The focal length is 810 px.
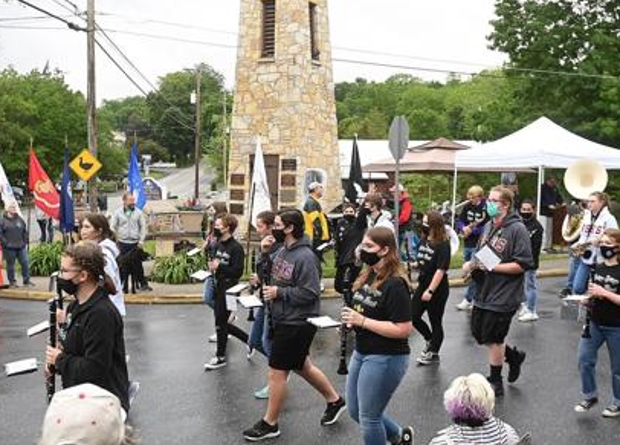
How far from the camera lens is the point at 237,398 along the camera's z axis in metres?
7.96

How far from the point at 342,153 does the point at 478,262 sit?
2640cm

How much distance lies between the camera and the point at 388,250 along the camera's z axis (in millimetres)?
5459

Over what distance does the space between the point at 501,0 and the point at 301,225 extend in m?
25.7

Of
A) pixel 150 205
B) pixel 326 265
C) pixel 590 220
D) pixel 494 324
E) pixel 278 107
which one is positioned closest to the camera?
pixel 494 324

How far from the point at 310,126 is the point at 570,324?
38.2ft

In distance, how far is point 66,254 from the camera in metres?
5.04

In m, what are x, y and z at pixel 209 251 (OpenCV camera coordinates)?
(-1.16, 0.34, 9.65)

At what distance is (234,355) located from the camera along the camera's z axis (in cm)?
994

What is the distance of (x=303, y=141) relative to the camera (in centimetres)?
2123

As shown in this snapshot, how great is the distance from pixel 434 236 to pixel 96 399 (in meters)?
6.64

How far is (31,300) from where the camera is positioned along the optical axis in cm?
1552

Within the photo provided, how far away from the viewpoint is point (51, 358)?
5.23 metres

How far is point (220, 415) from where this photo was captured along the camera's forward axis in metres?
7.42

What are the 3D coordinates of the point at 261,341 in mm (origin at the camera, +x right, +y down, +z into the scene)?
(-508, 1275, 8717)

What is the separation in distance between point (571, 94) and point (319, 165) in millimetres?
11603

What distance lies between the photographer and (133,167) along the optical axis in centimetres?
1901

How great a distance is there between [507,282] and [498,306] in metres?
0.25

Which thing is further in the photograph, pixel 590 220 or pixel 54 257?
pixel 54 257

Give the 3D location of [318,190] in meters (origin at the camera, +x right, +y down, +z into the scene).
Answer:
(0.15, -0.53, 13.49)

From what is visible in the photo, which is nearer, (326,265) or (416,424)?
(416,424)

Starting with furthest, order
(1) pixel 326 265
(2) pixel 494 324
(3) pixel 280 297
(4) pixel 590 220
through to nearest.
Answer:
(1) pixel 326 265 > (4) pixel 590 220 > (2) pixel 494 324 > (3) pixel 280 297

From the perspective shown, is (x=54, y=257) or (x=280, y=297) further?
(x=54, y=257)
